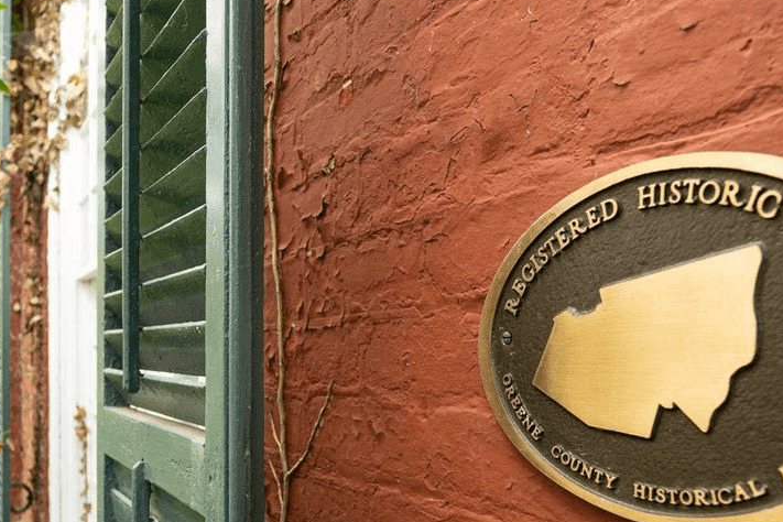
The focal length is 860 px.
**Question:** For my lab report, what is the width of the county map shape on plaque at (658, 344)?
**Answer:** 120 mm

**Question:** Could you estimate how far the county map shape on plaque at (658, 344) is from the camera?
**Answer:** 453 mm

